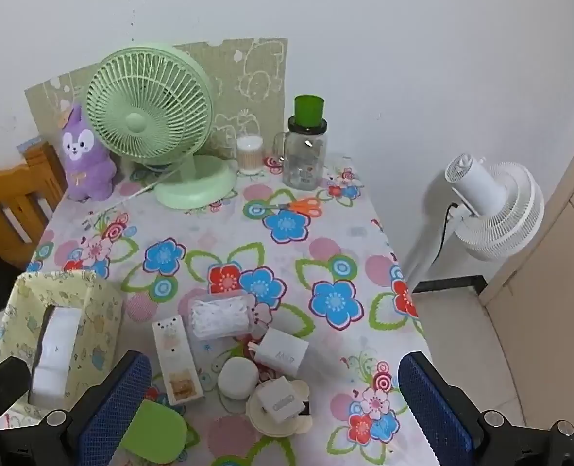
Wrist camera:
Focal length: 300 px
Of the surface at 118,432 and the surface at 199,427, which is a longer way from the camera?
The surface at 199,427.
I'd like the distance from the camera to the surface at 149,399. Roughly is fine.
309 mm.
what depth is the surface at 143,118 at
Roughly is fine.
373 mm.
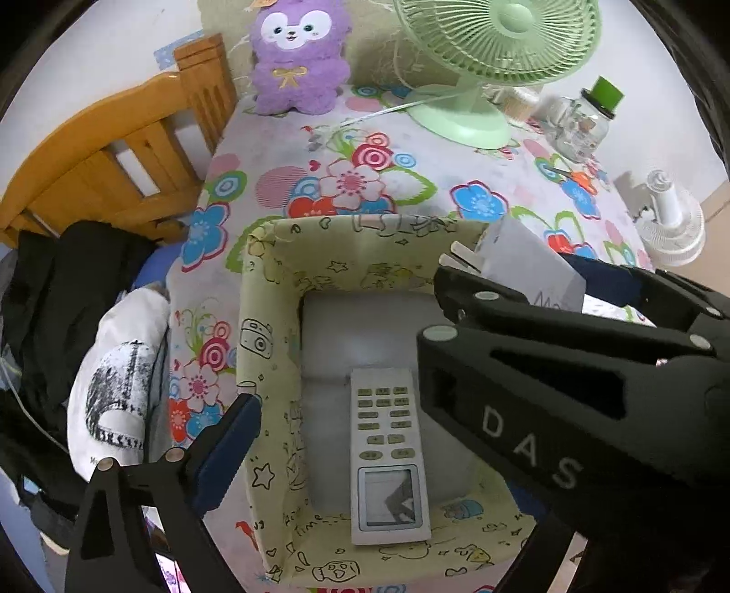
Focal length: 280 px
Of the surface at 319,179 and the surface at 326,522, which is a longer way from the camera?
The surface at 319,179.
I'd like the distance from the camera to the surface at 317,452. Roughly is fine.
189 mm.
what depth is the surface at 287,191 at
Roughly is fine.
268 mm.
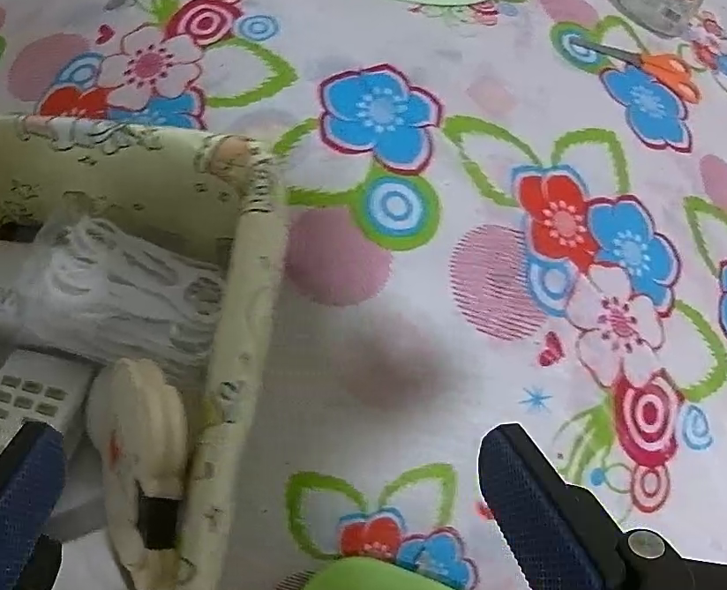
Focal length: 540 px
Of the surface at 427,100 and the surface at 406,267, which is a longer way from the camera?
The surface at 427,100.
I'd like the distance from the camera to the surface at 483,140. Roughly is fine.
318 mm.
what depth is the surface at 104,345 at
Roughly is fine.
195 mm.
